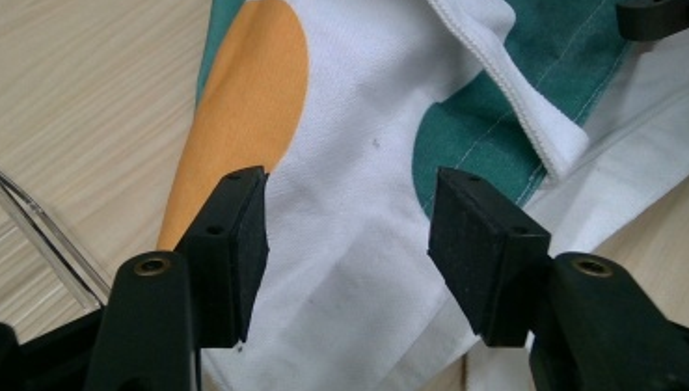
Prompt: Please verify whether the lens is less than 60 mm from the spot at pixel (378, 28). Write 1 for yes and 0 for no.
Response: 0

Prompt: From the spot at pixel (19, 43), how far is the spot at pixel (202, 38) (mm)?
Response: Close to 120 mm.

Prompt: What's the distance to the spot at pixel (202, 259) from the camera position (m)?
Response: Looks like 0.074 m.

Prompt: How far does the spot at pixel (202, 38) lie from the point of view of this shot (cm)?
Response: I'd estimate 25.4 cm.

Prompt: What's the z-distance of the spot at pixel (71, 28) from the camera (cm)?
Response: 25.9 cm or so.

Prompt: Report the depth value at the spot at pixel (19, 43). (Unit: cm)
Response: Maybe 25.1 cm.

